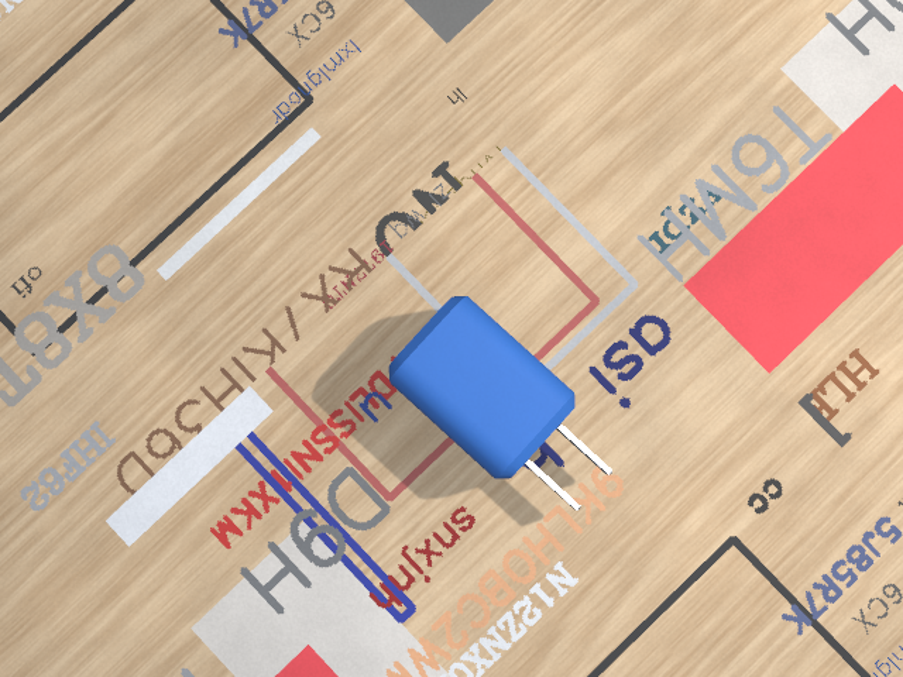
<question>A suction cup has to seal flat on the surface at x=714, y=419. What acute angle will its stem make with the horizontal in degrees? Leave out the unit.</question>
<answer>90</answer>
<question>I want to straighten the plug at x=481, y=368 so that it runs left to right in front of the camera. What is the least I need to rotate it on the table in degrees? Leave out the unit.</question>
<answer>42</answer>
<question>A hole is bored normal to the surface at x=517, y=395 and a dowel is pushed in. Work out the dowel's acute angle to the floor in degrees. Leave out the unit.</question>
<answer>90</answer>
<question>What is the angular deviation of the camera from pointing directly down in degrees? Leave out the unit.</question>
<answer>6</answer>
